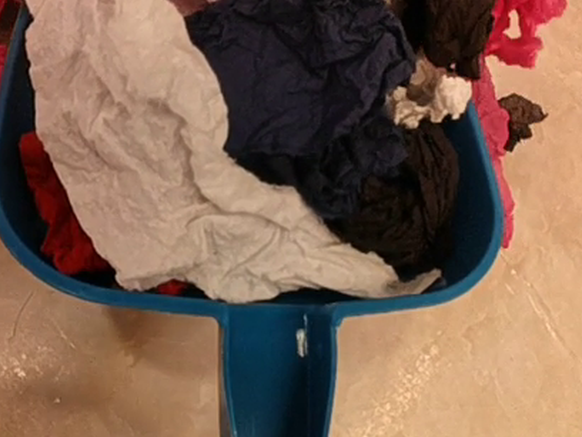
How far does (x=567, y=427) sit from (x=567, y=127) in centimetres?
17.6

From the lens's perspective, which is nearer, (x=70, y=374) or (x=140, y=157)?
(x=140, y=157)

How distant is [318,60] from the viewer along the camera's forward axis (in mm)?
91

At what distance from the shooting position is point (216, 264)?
90 mm

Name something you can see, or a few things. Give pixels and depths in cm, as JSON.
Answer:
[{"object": "blue dustpan", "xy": [4, 194], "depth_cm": 8.2}, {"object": "paper scraps", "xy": [233, 109], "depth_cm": 8.9}]

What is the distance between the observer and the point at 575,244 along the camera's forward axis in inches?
9.51

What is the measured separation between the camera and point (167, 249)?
0.083 meters

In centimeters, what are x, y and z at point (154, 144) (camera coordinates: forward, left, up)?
(7.9, 2.2, 1.2)

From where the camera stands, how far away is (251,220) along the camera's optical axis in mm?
91

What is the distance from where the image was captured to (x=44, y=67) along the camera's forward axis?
0.243ft

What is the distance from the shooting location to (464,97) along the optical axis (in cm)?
11.0

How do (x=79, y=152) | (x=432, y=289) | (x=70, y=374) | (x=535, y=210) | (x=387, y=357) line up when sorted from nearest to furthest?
(x=79, y=152), (x=432, y=289), (x=70, y=374), (x=387, y=357), (x=535, y=210)

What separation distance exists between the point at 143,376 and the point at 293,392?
0.283 ft

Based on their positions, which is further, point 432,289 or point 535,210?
point 535,210

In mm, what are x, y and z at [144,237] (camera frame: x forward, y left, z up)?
(82, 24, -3)

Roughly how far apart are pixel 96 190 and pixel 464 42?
0.083 m

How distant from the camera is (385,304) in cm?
9.6
